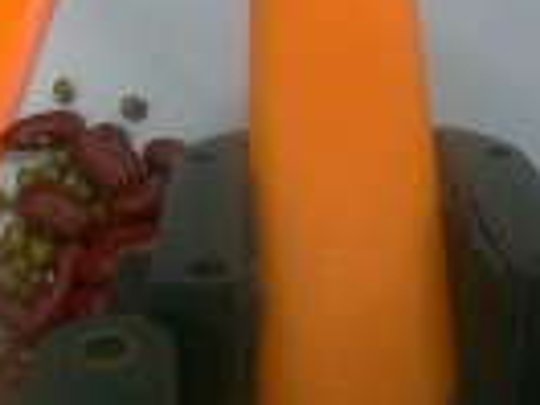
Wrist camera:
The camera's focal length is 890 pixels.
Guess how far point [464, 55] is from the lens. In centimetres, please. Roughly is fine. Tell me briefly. Roughly 19 cm from the viewpoint.
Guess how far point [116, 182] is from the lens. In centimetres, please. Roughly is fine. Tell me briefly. Roughly 17 cm from the viewpoint.
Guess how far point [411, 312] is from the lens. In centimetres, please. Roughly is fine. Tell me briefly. Roughly 9 cm from the viewpoint.
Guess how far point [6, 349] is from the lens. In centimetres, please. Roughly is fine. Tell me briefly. Roughly 16 cm from the viewpoint.
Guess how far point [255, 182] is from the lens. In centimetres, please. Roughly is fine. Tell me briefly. Roughly 11 cm from the viewpoint.
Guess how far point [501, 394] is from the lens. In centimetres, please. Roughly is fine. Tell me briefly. Roughly 8 cm from the viewpoint.
